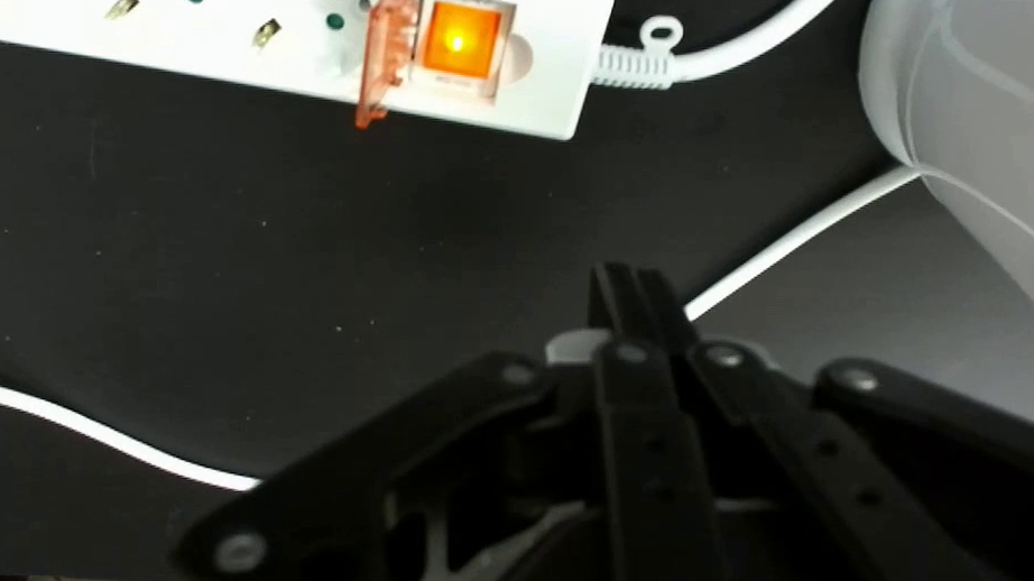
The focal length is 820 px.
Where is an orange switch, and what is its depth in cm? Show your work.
Position in the image: (462, 36)
Edges: (427, 33), (496, 46)
Apparent size = √((496 - 427)² + (46 - 33)²) = 70 px
Physical size ≈ 2.0 cm
Depth = focal length · physical size / apparent size = 820 · 2.0 / 70 = 23.4 cm
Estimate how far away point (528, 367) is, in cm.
12.3
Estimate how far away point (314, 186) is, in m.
0.312
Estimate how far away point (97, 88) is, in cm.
28.8
